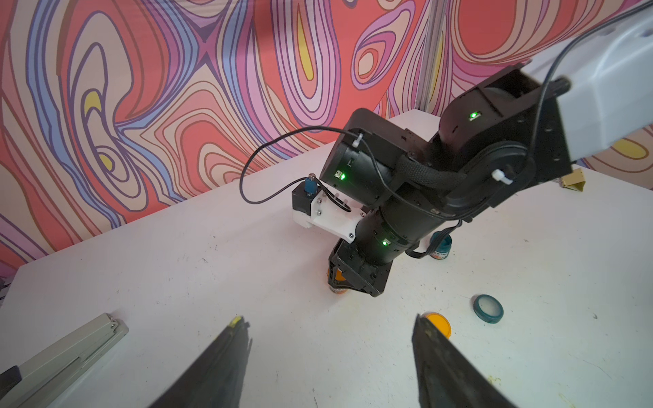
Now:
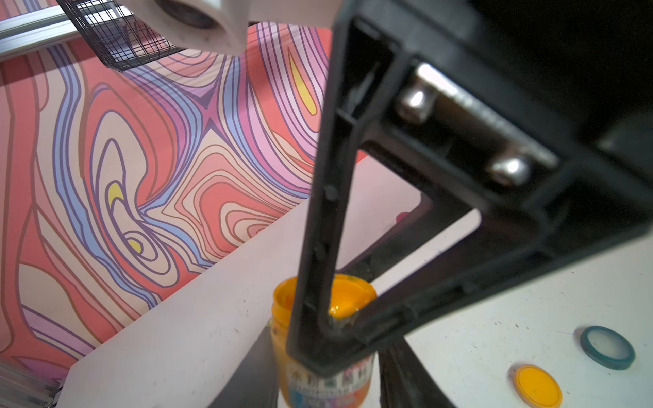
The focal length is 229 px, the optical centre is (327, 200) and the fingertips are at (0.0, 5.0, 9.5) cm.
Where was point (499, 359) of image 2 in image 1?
[417, 308]
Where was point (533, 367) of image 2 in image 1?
[439, 315]
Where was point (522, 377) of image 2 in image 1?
[432, 319]
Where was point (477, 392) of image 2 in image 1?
[395, 326]
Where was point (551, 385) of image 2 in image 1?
[447, 327]
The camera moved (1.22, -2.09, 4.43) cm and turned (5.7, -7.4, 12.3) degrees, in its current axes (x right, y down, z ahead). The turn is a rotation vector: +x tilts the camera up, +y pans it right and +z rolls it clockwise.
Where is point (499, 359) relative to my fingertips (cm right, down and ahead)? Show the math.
Same point in image 1: (417, 308)
Lens distortion: small
Without the rotation = (417, 308) rotated by (-5.7, 7.4, -12.3) degrees = (486, 318)
Parallax in y = 318 - 359 = -41 px
Pixels from centre = 318 - 200 = 118 px
Depth = (focal length * move down - pixels from centre * move ahead) / parallax = (229 * (-2.09) - 118 * 4.43) / (-41) = (-478.61 - 522.74) / (-41) = -1001.35 / (-41) = 24.4 cm
Right of the camera: about 18.3 cm
Down from the camera: about 15.9 cm
From the fingertips = (right, down, depth) - fingertips = (18.3, 15.9, 24.4) - (0.0, 5.0, 9.5) = (18.3, 10.9, 14.9) cm
Would closing now pinch that exact spot? no
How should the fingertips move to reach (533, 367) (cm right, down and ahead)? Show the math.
Same point in image 1: (439, 315)
Lens distortion: small
Without the rotation = (439, 315) rotated by (-5.7, 7.4, -12.3) degrees = (515, 322)
Parallax in y = 322 - 367 = -45 px
Pixels from centre = 322 - 200 = 122 px
Depth = (focal length * move down - pixels from centre * move ahead) / parallax = (229 * (-2.09) - 122 * 4.43) / (-45) = (-478.61 - 540.46) / (-45) = -1019.07 / (-45) = 22.6 cm
Right of the camera: about 20.3 cm
Down from the camera: about 15.5 cm
From the fingertips = (right, down, depth) - fingertips = (20.3, 15.5, 22.6) - (0.0, 5.0, 9.5) = (20.3, 10.5, 13.1) cm
Would closing now pinch that exact spot? no
